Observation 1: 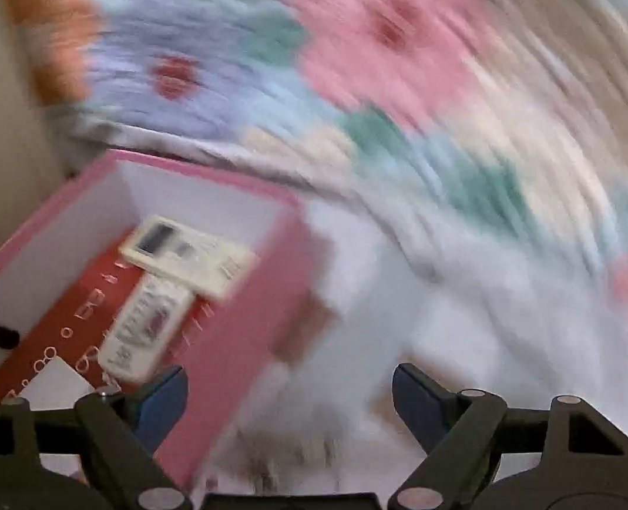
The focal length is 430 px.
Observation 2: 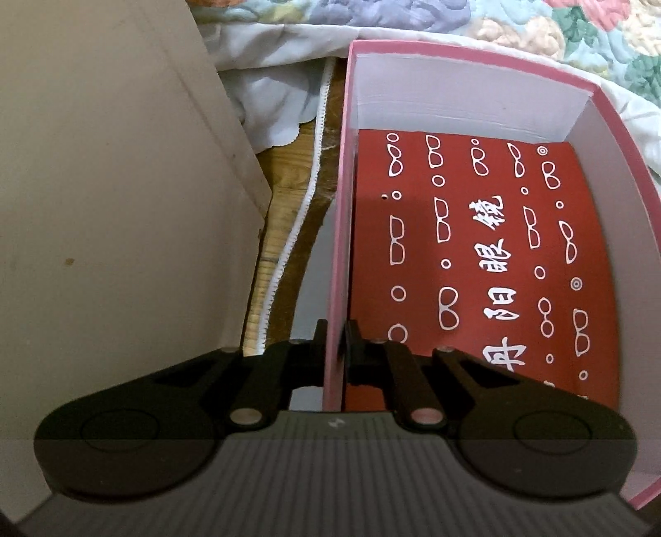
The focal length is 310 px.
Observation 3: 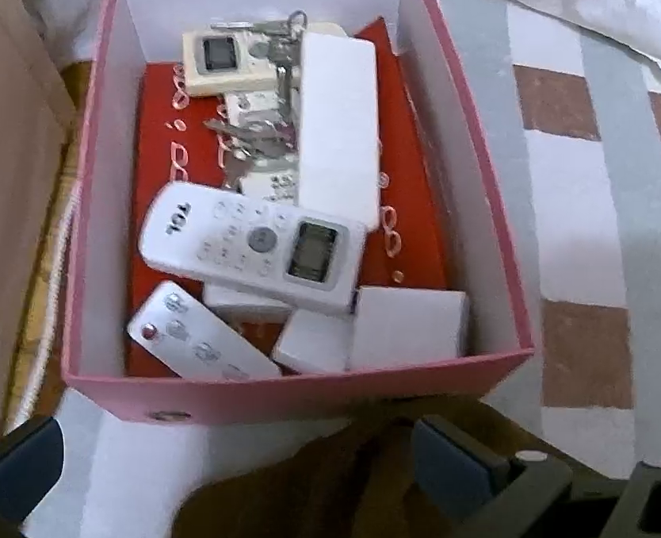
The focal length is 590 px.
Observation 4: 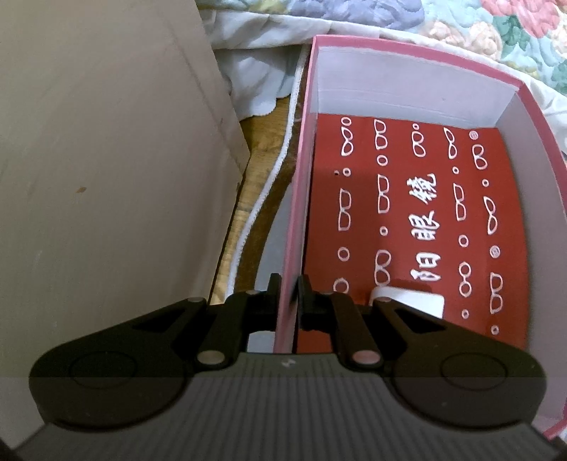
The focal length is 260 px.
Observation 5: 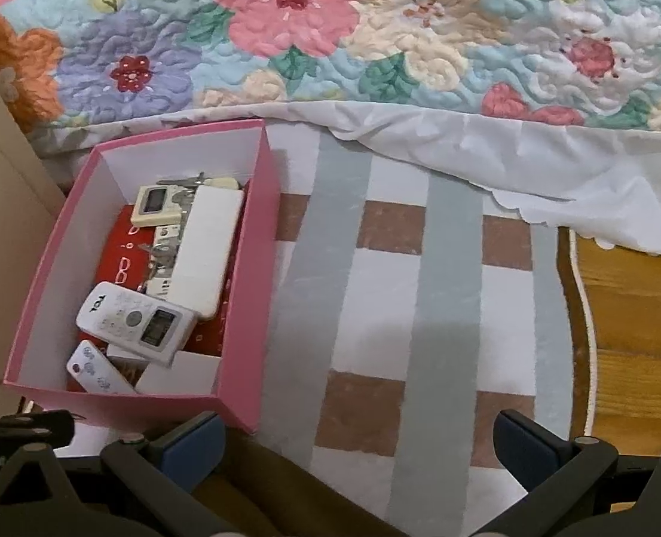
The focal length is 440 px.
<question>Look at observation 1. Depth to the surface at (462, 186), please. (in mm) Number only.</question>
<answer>281</answer>
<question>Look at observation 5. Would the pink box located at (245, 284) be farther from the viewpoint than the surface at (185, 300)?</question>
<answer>No</answer>
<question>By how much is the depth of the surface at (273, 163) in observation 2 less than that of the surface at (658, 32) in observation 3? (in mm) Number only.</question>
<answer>163</answer>
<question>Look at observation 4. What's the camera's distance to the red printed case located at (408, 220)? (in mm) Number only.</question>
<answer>191</answer>
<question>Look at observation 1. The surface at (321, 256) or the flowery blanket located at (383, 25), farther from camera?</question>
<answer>surface at (321, 256)</answer>
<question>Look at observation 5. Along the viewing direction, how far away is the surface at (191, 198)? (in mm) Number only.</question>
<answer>464</answer>
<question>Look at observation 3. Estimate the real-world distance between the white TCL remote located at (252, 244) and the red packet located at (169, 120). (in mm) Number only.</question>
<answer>129</answer>
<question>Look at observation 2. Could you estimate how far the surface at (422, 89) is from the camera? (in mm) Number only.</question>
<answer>183</answer>
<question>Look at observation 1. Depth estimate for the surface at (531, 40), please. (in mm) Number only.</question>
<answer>205</answer>
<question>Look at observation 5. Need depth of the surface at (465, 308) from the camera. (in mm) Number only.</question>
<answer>409</answer>
